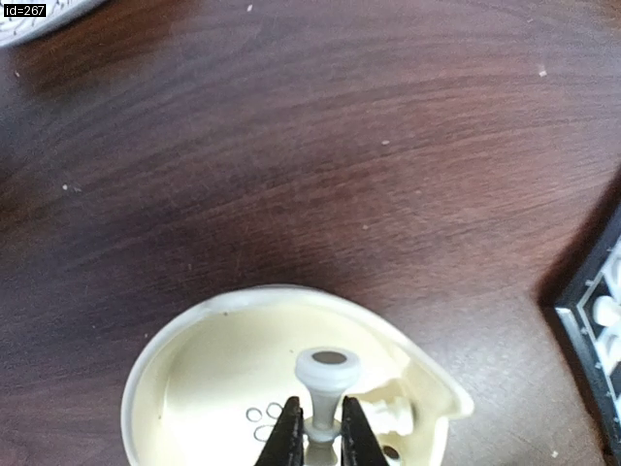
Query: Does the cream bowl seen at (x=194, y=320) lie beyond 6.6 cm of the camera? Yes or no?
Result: yes
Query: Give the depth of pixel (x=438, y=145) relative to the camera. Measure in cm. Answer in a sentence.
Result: The camera sees pixel (x=438, y=145) at a depth of 15.8 cm.
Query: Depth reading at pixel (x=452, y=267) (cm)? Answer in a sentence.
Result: From the viewpoint of this photo, pixel (x=452, y=267) is 15.3 cm away.
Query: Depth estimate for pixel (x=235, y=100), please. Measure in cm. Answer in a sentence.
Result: The distance between the lens and pixel (x=235, y=100) is 15.0 cm.
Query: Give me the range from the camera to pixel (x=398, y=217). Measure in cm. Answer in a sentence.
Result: Seen from the camera, pixel (x=398, y=217) lies at a depth of 15.3 cm.
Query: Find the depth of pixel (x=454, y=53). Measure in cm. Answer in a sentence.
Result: Looking through the camera, pixel (x=454, y=53) is about 16.5 cm away.
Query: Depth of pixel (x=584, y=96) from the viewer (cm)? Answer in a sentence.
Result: Relative to the camera, pixel (x=584, y=96) sits at a depth of 17.7 cm.
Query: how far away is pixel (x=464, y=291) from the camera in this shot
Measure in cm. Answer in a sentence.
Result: Along the camera's viewing axis, pixel (x=464, y=291) is 15.3 cm out.
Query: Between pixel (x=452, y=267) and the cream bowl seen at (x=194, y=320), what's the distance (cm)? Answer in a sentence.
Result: Taking depth into account, pixel (x=452, y=267) and the cream bowl seen at (x=194, y=320) are 12.1 cm apart.
